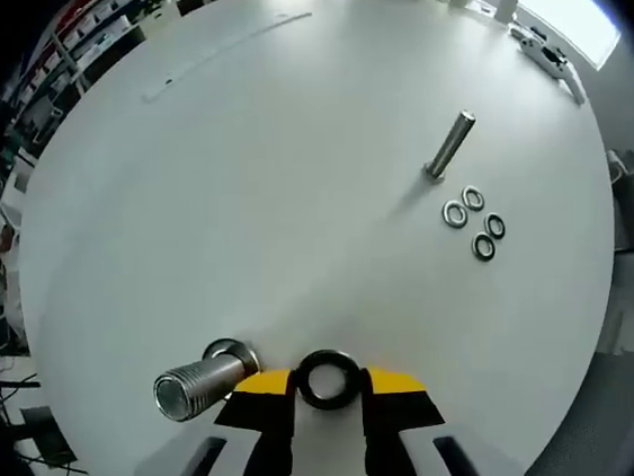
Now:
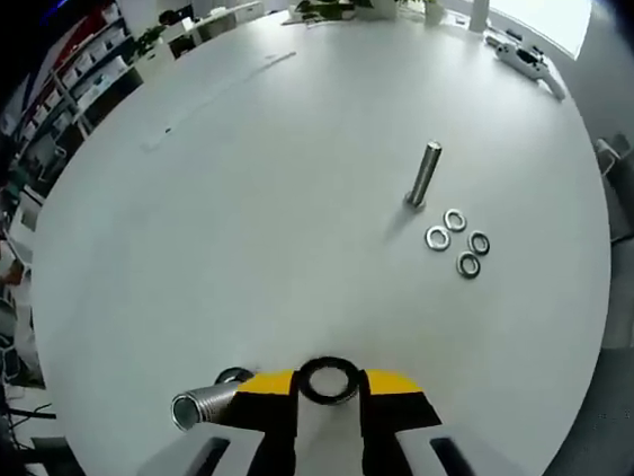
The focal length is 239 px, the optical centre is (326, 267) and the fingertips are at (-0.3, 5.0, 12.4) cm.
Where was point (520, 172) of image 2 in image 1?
[539, 161]
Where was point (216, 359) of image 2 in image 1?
[207, 332]
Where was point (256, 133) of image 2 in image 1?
[264, 88]
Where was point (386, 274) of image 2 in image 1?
[398, 247]
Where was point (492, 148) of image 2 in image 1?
[513, 133]
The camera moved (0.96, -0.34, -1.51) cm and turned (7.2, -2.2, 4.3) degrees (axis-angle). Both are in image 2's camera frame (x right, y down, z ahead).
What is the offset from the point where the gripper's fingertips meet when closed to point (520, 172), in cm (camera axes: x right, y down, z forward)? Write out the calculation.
Match in image 1: (539, 161)
Lens distortion: too large to triangulate
Depth by eye ≈ 17.1 cm
Right of the camera ≈ 20.1 cm
Down from the camera ≈ -9.9 cm
From the fingertips = (right, down, depth) - fingertips = (20.1, -9.9, 17.1) - (-0.3, 5.0, 12.4) = (20.4, -14.9, 4.7) cm
Between the fingers? no
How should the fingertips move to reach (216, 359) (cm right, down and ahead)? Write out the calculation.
Match in image 1: (207, 332)
Lens distortion: too large to triangulate
Depth by eye ≈ 14.2 cm
Right of the camera ≈ -7.5 cm
Down from the camera ≈ 6.2 cm
From the fingertips = (right, down, depth) - fingertips = (-7.5, 6.2, 14.2) - (-0.3, 5.0, 12.4) = (-7.2, 1.2, 1.8) cm
Between the fingers? no
